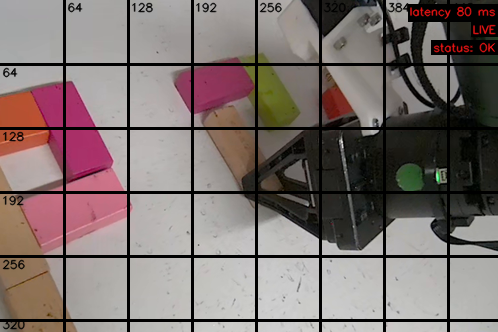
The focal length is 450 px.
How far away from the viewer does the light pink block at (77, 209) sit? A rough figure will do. About 27 centimetres
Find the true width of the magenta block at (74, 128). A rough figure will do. About 3 centimetres
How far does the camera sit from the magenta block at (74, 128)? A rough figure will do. About 29 centimetres
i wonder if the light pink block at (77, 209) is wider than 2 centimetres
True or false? True
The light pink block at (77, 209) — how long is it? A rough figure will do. About 6 centimetres
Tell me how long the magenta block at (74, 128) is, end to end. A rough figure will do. About 6 centimetres
